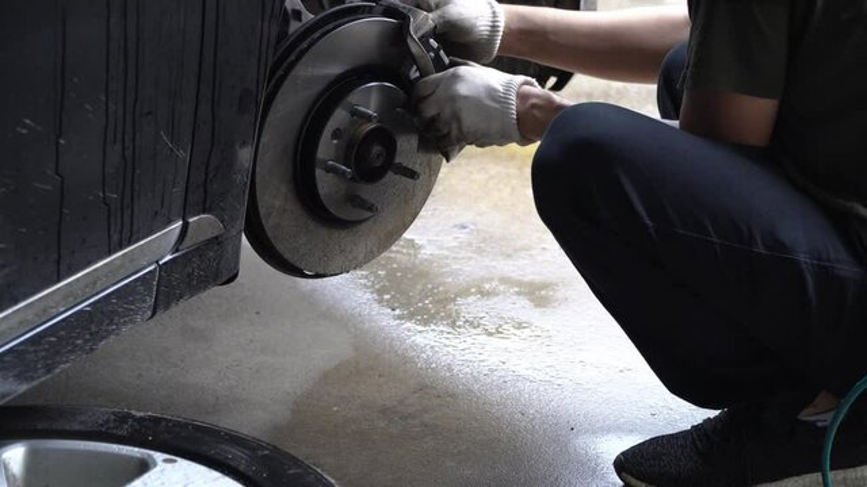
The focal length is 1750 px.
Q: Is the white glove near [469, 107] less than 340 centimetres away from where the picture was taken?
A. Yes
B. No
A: A.
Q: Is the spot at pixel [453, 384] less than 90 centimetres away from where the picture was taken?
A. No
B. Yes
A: A.
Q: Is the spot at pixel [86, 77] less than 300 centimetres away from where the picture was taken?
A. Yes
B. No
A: A.
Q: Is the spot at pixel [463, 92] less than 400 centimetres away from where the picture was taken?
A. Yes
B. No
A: A.
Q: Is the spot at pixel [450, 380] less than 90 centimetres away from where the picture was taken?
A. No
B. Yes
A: A.
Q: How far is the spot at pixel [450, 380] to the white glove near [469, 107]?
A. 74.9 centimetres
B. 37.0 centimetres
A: B.
